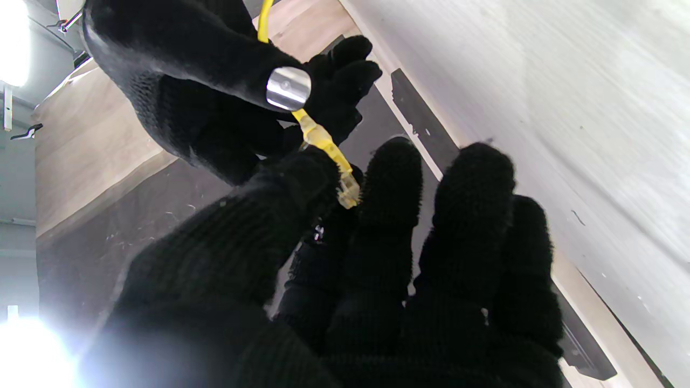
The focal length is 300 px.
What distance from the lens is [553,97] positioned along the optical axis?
0.217m

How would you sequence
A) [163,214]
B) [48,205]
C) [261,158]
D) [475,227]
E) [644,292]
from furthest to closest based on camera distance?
[48,205] → [163,214] → [644,292] → [261,158] → [475,227]

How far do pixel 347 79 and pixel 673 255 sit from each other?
25.5cm

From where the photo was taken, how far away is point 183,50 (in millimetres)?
100

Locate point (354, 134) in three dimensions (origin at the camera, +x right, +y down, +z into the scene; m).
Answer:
(0.022, -0.127, 0.609)

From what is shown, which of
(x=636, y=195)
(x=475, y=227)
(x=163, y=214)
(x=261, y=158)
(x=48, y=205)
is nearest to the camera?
(x=475, y=227)

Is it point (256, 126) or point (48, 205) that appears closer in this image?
point (256, 126)

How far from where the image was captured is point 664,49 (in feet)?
0.424

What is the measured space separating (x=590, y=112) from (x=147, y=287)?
0.255m

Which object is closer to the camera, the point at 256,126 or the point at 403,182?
the point at 403,182

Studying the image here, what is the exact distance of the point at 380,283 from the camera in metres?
0.090

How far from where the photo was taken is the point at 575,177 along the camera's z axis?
9.91 inches

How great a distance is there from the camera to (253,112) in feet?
0.544

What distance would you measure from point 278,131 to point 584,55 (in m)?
0.185

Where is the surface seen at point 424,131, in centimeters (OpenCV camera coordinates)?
(15.2, -12.2, 55.4)

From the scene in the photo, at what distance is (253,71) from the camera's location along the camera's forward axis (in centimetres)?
10.0

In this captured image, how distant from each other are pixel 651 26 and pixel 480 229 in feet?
0.455

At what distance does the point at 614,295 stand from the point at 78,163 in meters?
1.261

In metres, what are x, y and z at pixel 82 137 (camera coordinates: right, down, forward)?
(-0.821, -0.186, 0.912)

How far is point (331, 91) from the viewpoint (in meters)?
0.168

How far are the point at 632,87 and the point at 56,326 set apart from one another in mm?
1150

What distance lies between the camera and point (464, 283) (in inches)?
3.32

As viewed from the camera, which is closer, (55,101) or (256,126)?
(256,126)
